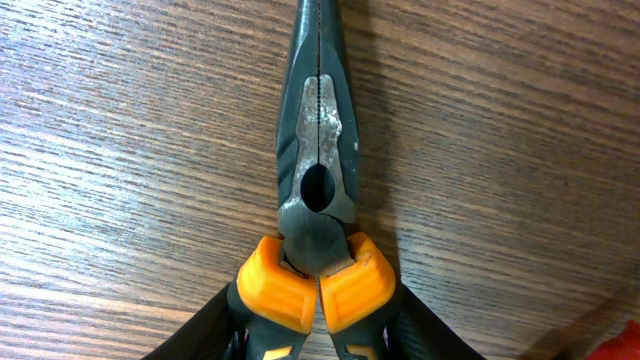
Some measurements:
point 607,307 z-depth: 100mm
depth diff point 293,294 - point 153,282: -23mm
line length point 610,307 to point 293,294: 102mm
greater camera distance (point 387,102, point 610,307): Point 610,307
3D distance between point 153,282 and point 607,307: 139mm
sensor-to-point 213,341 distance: 66mm
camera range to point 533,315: 101mm
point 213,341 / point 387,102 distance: 64mm
